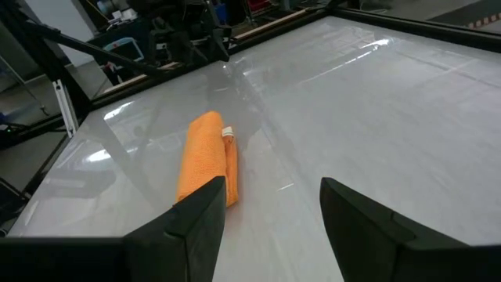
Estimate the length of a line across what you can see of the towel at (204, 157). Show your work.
Real span ~ 6.4 cm
Edges: (183, 155), (236, 160)
Span in pixels = sqrt((236 - 183)**2 + (160 - 155)**2) = 53 px
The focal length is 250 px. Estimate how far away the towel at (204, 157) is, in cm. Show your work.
Depth = focal length * real span / span in pixels = 250 * 6.4 / 53 = 30.2 cm
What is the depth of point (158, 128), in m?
0.497
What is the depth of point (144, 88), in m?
0.705
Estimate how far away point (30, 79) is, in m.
3.546
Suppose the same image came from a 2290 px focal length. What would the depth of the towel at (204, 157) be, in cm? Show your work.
Depth = focal length * real span / span in pixels = 2290 * 6.4 / 53 = 276.5 cm
